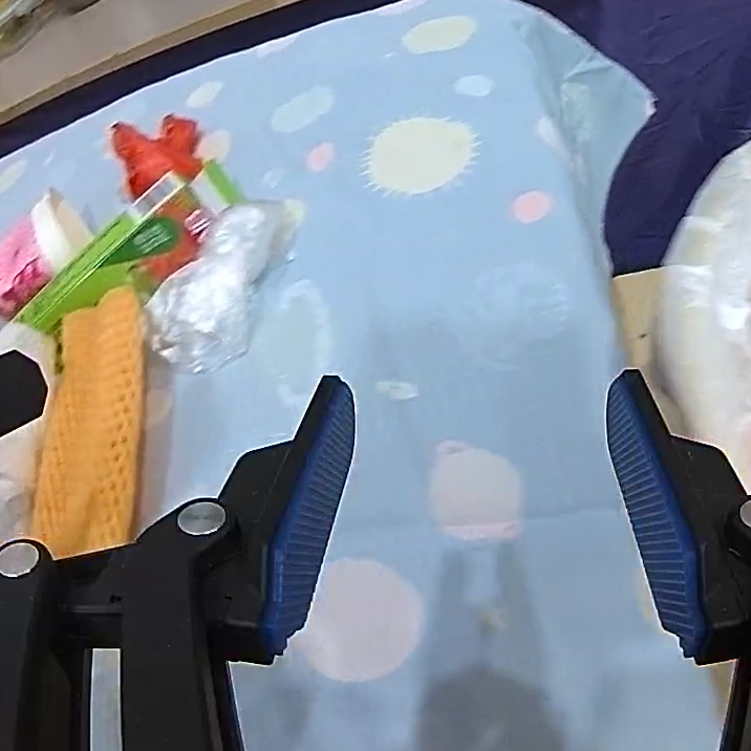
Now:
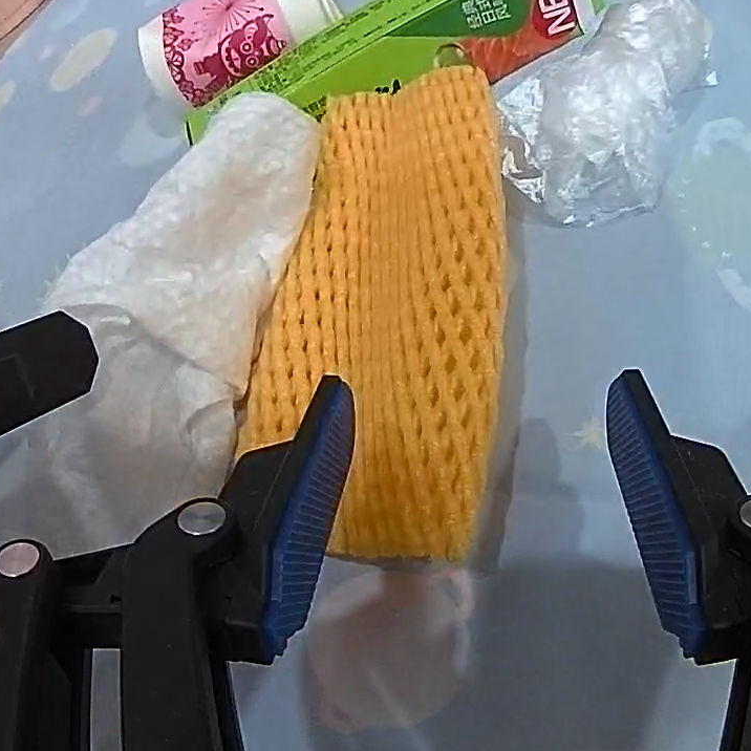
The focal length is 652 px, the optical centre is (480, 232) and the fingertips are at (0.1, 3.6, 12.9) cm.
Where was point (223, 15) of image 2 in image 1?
[14, 259]
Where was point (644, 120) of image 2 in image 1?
[230, 299]
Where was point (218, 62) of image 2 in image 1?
[15, 293]
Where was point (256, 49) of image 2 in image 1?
[33, 282]
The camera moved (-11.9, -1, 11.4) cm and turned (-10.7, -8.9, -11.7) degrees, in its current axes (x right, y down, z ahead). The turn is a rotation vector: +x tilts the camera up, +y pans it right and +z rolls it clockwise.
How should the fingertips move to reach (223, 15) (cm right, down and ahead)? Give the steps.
Same point in image 1: (14, 259)
Lens distortion: too large to triangulate
Depth ≈ 24.5 cm
Right of the camera ≈ -10.7 cm
Down from the camera ≈ -9.0 cm
From the fingertips = (right, down, depth) − fingertips = (-10.7, -9.0, 24.5) − (0.1, 3.6, 12.9) = (-10.8, -12.6, 11.6) cm
If I closed now, would that point be between the fingertips? no
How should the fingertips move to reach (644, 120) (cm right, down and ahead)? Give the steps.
Same point in image 1: (230, 299)
Lens distortion: too large to triangulate
Depth ≈ 19.2 cm
Right of the camera ≈ 5.0 cm
Down from the camera ≈ -3.4 cm
From the fingertips = (right, down, depth) − fingertips = (5.0, -3.4, 19.2) − (0.1, 3.6, 12.9) = (4.9, -7.0, 6.3) cm
If I closed now, would that point be between the fingertips? no
